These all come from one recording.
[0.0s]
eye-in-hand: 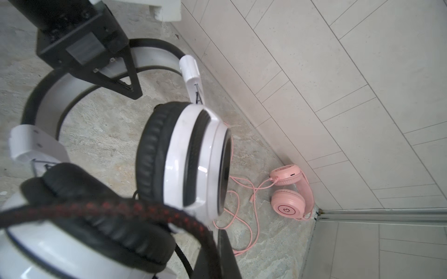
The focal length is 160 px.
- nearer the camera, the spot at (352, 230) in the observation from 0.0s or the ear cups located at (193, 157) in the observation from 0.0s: The ear cups located at (193, 157) in the observation from 0.0s.
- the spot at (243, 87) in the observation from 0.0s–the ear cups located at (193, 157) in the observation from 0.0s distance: 55cm.
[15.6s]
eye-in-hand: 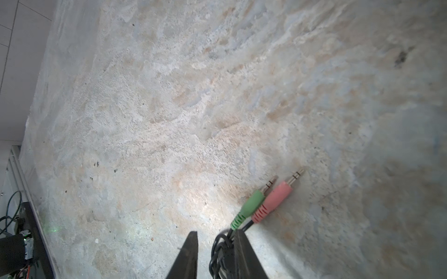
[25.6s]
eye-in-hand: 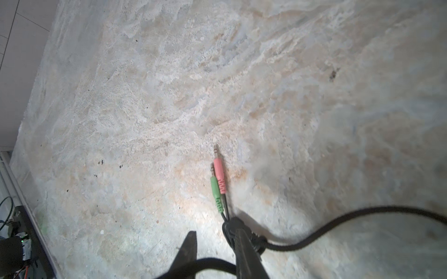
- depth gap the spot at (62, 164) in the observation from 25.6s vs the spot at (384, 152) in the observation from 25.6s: 20cm.
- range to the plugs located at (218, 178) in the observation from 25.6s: 16cm.
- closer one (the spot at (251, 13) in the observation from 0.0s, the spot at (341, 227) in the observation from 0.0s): The spot at (251, 13) in the observation from 0.0s.
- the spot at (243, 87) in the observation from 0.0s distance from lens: 58cm.
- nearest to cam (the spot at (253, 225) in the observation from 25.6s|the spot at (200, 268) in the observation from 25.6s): The spot at (200, 268) in the observation from 25.6s.
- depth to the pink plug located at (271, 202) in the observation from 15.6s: 11cm.
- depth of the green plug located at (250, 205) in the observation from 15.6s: 11cm.
